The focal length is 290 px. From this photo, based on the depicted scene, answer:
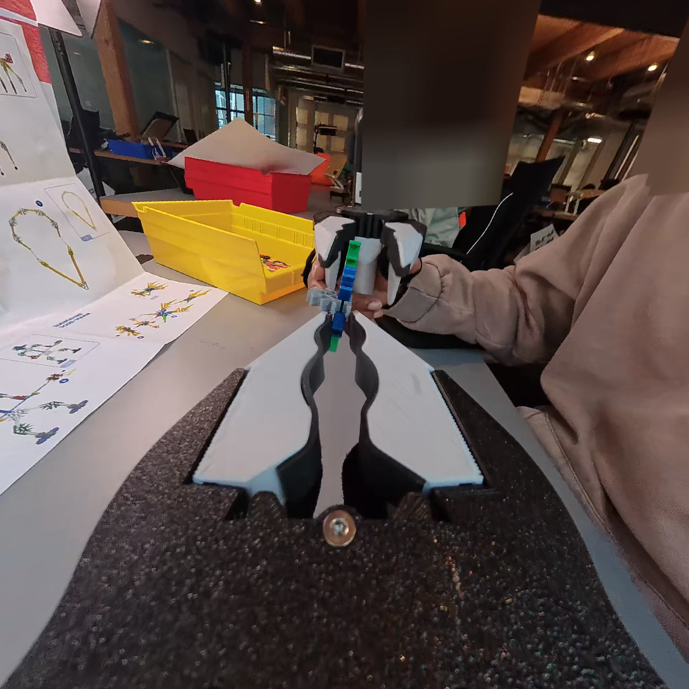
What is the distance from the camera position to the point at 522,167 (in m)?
1.042

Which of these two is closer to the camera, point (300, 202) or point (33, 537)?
point (33, 537)

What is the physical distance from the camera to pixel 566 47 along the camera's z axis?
4223mm

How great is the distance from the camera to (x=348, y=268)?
0.483 feet

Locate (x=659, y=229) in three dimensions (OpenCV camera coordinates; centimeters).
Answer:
(26.0, -9.5, 23.9)

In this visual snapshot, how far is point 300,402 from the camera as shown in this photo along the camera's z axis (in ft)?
0.274

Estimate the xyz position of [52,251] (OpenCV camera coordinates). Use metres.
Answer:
(-0.361, -0.115, 0.358)

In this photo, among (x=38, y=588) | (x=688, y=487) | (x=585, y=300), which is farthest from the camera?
(x=585, y=300)

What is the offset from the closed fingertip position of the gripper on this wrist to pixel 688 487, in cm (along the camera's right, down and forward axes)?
(20.4, 9.9, 1.9)

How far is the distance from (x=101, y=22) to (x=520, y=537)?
470.5 centimetres

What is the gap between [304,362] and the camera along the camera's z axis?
0.326ft

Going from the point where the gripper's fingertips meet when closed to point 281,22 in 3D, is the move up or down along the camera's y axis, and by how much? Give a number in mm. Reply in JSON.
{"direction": "up", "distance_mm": 5368}

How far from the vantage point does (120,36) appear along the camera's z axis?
9.466 ft

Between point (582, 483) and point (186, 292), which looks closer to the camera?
point (582, 483)

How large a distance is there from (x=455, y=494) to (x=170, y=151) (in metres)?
4.110

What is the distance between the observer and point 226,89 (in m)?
4.961

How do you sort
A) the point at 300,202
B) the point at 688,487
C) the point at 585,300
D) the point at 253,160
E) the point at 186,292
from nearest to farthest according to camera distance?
the point at 688,487 < the point at 585,300 < the point at 186,292 < the point at 253,160 < the point at 300,202

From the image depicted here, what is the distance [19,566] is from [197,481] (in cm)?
18.9

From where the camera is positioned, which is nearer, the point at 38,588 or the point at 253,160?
the point at 38,588

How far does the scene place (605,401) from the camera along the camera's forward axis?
0.809ft

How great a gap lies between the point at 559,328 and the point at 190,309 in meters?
0.500

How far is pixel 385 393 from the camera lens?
8.7 cm

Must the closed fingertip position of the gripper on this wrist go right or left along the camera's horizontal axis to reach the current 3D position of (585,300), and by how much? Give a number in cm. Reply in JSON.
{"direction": "right", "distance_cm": 25.7}

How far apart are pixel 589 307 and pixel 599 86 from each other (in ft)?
24.617

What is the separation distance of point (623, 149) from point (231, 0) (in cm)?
657.5

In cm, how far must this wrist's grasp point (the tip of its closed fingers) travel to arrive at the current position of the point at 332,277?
8.8

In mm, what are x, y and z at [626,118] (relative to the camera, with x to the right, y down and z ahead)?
(4617, -3695, 4729)
